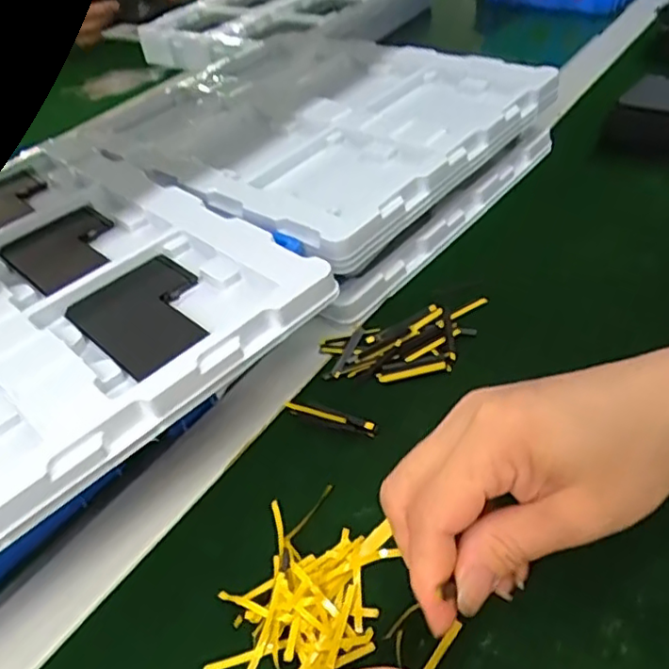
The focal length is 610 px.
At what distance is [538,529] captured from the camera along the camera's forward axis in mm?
207

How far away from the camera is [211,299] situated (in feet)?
1.086

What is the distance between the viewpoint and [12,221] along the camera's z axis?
1.396 feet

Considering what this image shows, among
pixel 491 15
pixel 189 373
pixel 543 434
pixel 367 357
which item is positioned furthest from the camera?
pixel 491 15

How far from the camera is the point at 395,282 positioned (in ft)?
1.375

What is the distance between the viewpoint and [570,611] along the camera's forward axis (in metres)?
0.252

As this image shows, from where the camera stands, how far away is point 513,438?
0.201 meters

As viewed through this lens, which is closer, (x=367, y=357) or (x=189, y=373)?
(x=189, y=373)

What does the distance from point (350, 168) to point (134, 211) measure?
0.525 ft

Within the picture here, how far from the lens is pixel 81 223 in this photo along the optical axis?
1.327 ft

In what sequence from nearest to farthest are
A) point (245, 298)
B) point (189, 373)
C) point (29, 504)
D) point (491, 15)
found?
1. point (29, 504)
2. point (189, 373)
3. point (245, 298)
4. point (491, 15)

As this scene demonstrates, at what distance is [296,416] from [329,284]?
0.081 metres

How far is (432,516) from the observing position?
208mm

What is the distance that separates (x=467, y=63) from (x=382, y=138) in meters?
0.152

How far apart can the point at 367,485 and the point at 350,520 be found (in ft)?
0.067

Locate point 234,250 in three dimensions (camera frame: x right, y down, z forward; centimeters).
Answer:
(-5.7, -4.8, 34.8)

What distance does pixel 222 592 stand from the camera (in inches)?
11.05

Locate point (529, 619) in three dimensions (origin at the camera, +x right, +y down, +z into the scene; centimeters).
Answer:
(8.0, 11.7, 25.2)

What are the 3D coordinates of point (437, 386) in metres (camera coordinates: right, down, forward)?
(0.059, 0.030, 0.354)

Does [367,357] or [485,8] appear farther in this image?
[485,8]

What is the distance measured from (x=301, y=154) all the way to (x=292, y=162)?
0.011 metres

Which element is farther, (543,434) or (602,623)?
(602,623)

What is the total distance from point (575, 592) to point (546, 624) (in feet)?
0.061
